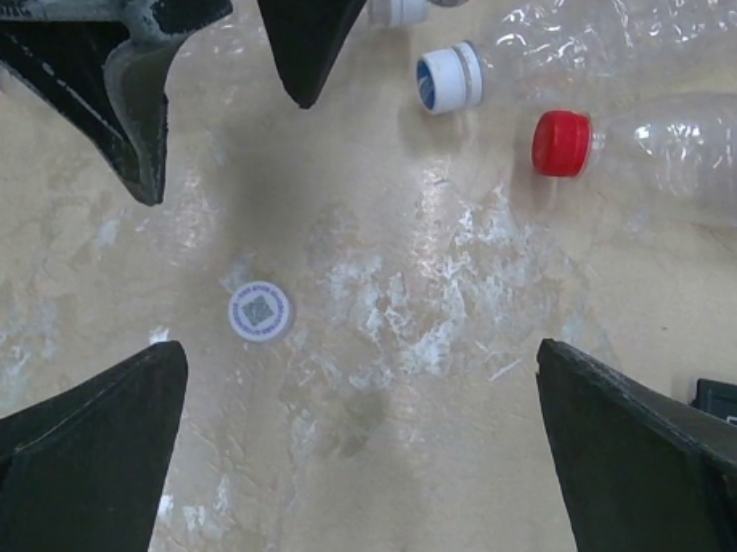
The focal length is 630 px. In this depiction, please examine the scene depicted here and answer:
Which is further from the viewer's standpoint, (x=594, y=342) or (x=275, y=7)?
(x=594, y=342)

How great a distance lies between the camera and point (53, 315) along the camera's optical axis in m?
0.302

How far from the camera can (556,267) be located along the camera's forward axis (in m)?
0.327

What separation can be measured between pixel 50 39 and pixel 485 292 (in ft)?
0.726

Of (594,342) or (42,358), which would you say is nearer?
(42,358)

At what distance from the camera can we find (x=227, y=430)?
296mm

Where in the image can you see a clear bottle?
(610, 24)

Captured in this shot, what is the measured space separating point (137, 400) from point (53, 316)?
0.204 m

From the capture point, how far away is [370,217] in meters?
0.325

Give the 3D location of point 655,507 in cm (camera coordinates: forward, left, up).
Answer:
(9.1, -4.2, -3.4)

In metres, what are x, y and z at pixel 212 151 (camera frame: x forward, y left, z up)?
(0.327, 0.081, 0.064)

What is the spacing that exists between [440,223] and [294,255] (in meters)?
0.077

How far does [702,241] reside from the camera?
33.6 cm

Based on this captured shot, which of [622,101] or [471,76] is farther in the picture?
[622,101]

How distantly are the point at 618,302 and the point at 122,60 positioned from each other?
27.0 cm

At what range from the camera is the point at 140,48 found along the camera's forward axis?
12.1 centimetres

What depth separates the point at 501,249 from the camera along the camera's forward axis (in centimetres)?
32.7

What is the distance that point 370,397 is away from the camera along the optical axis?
30.5cm
